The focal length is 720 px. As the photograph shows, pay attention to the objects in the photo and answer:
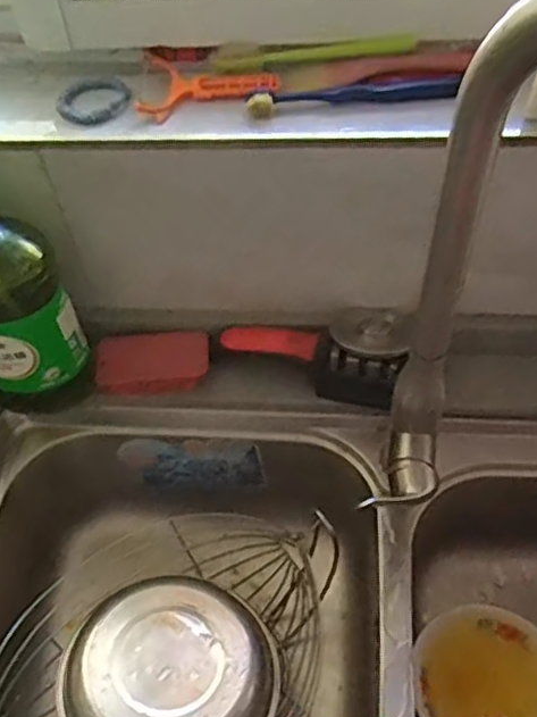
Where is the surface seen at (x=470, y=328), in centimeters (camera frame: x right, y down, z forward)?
(19.5, -2.8, 70.8)

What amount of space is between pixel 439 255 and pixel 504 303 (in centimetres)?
24.9

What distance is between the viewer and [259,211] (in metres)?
0.641

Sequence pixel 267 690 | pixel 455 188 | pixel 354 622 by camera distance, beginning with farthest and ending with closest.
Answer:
pixel 354 622 > pixel 267 690 > pixel 455 188

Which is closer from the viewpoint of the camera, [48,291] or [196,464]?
[48,291]

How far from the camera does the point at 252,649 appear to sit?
0.674m

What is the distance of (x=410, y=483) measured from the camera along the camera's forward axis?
60.6cm

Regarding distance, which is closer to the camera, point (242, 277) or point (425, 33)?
point (425, 33)

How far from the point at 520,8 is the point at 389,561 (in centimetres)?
46.9

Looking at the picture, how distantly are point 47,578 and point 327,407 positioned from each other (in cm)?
35.4

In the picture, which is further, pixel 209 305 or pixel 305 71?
pixel 209 305

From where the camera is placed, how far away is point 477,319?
70.5cm

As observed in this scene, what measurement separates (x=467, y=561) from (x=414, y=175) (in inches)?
16.13

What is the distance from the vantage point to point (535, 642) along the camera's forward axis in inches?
27.76

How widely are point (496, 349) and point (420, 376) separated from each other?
0.181 m

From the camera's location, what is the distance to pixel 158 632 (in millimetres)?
668

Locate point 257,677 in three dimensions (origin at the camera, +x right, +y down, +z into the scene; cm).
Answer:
(-1.1, 29.7, 65.8)

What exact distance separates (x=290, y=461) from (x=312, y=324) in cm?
18.0

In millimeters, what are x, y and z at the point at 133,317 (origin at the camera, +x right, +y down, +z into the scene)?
(-138, -41, 739)

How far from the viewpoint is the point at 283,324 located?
2.398ft

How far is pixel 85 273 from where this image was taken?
2.316 ft

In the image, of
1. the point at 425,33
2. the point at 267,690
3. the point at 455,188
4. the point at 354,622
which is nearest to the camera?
the point at 455,188

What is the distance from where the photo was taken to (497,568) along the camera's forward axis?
2.524 feet
